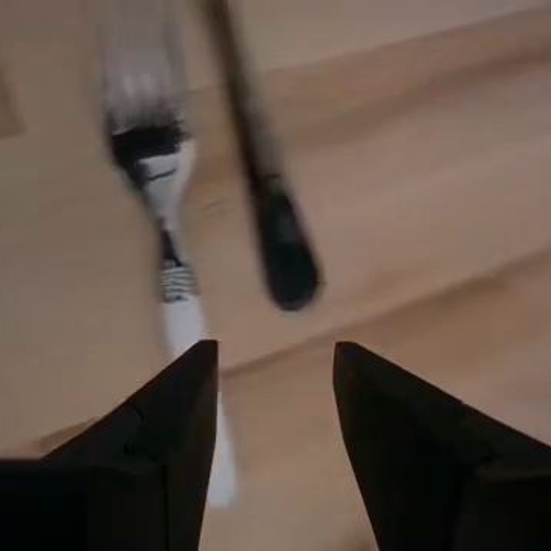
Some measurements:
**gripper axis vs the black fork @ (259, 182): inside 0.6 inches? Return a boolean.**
false

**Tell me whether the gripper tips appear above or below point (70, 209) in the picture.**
The gripper tips appear below point (70, 209) in the picture.

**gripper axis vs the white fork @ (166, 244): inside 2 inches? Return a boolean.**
true

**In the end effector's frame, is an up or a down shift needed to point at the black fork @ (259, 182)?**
Go up.

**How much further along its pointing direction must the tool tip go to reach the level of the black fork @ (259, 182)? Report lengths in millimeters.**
Roughly 63 millimeters ahead of the tips.

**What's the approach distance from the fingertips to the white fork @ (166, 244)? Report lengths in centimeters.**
I'd say 5.3 centimeters.

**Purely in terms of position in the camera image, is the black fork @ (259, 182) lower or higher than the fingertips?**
In the camera image, the black fork @ (259, 182) appears higher than the fingertips.

